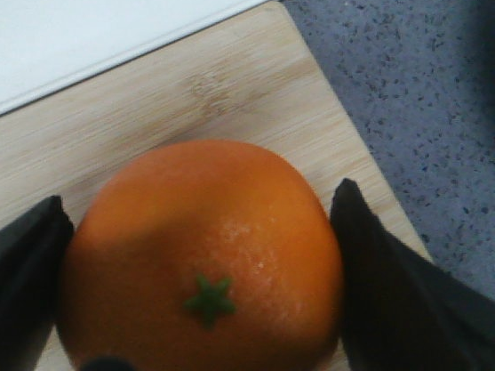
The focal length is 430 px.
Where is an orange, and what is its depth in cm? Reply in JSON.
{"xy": [202, 266], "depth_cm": 8.5}
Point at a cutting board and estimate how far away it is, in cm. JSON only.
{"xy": [243, 79], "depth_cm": 16.7}
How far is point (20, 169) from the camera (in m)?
0.155
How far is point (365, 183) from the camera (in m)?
0.159
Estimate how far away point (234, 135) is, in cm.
16.2
